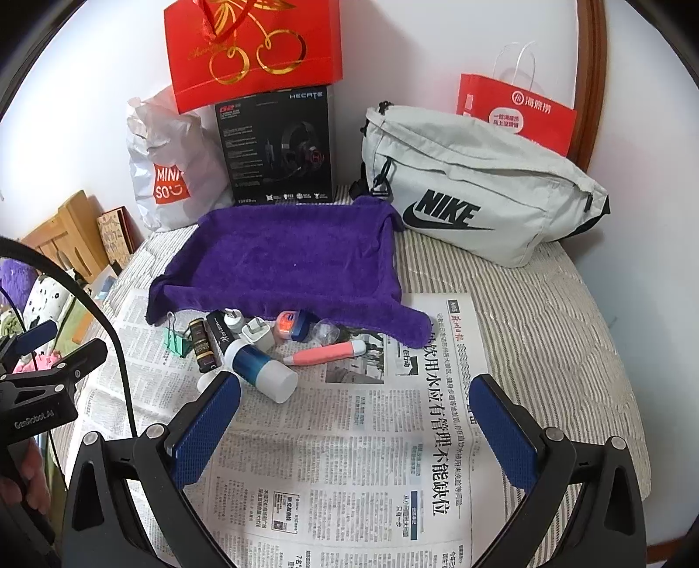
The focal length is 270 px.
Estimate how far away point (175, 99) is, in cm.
31.6
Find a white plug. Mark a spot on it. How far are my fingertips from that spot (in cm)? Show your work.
Where the fingertips would meet: at (357, 370), depth ≈ 12.9 cm
White plug: at (257, 331), depth ≈ 27.4 cm
Ahead = object depth - fingertip depth = 27.4 - 12.9 = 14.5 cm
Right of the fingertips ≈ -10.7 cm
Down from the fingertips ≈ 0.1 cm
Distance = sqrt(ahead^2 + right^2 + down^2) = sqrt(14.5^2 + (-10.7)^2 + 0.1^2) = 18.0 cm
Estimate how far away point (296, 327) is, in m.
0.288
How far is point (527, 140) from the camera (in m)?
0.302
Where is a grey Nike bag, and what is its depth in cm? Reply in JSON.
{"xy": [480, 192], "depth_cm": 32.6}
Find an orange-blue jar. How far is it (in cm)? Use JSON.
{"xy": [291, 323], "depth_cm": 29.0}
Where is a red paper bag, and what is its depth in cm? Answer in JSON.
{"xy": [516, 111], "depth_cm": 32.7}
